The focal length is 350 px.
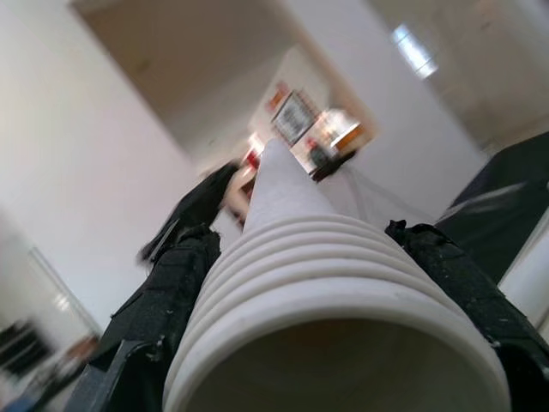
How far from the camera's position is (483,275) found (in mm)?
70

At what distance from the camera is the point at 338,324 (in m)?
0.080

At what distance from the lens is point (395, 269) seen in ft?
0.203

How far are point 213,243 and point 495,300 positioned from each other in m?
0.066

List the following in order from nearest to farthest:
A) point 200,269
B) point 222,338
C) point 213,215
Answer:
point 222,338 → point 200,269 → point 213,215

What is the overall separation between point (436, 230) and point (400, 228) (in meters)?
0.011

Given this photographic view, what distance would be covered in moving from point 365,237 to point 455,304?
0.019 meters

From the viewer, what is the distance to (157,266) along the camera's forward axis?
77mm

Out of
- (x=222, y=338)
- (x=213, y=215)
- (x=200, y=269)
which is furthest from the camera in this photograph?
(x=213, y=215)

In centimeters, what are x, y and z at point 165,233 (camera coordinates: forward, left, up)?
(21.2, 6.7, -1.9)

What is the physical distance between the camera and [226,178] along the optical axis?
0.242m

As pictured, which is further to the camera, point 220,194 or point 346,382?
point 220,194

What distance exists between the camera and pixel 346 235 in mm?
65

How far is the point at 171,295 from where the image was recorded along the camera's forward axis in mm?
66

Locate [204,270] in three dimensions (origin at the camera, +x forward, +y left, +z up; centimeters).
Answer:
(8.0, 1.6, -1.5)

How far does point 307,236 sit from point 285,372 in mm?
34

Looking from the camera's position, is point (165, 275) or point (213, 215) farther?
point (213, 215)

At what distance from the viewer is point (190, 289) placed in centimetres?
7.1

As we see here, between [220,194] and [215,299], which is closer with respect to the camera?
[215,299]

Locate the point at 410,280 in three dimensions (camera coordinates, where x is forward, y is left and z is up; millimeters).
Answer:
(60, -23, -13)

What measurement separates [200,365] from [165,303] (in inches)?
0.56

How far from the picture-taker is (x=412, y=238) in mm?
86

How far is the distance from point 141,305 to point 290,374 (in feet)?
0.117
